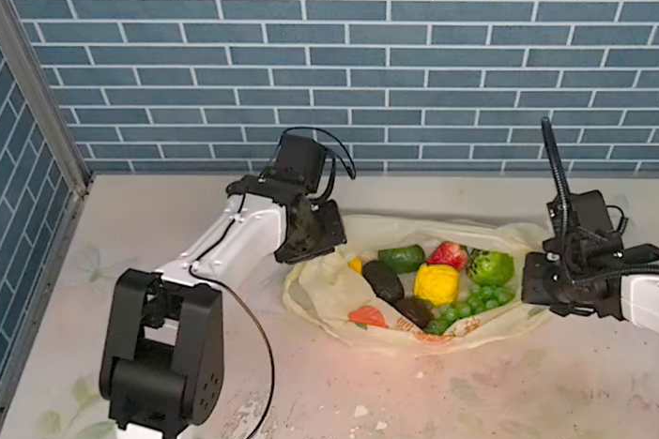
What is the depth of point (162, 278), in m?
0.613
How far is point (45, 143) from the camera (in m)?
1.170
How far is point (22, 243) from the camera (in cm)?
109.5
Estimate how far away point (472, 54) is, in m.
1.071
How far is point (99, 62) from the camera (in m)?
1.091
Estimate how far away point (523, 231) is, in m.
0.983
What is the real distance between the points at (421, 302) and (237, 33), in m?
0.493
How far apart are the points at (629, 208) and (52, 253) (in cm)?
99.6
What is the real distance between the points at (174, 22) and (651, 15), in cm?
71.4
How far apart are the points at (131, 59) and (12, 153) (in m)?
0.231
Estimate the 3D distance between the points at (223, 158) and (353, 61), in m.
0.322
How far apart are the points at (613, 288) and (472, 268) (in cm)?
37.7
